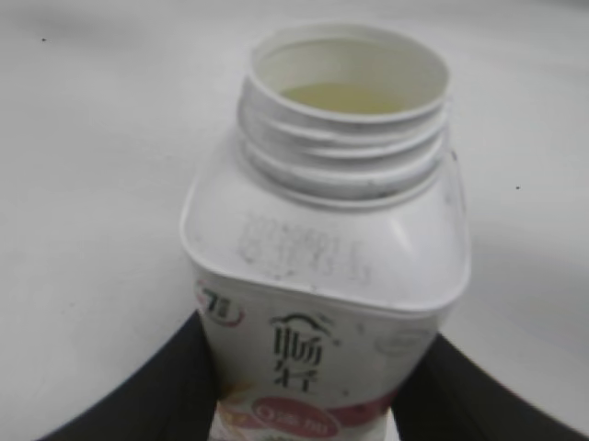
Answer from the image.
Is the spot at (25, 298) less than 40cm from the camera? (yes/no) Yes
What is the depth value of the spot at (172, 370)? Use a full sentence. Measured from the camera, the spot at (172, 370) is 8.6cm away.
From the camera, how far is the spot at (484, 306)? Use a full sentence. The spot at (484, 306) lies at roughly 17.3cm from the camera.
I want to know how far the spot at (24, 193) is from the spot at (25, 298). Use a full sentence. Going straight from the spot at (24, 193) to the spot at (25, 298) covers 5.9cm.
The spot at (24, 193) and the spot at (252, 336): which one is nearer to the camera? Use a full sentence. Of the spot at (24, 193) and the spot at (252, 336), the one in front from the camera's view is the spot at (252, 336).
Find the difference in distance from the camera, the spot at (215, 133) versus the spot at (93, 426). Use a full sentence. The difference in camera distance, the spot at (215, 133) minus the spot at (93, 426), is 17.2cm.
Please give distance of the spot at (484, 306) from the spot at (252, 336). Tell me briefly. Straight-line distance, the spot at (484, 306) to the spot at (252, 336): 12.3cm.
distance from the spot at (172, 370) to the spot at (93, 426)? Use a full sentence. The distance separating the spot at (172, 370) and the spot at (93, 426) is roughly 1.8cm.
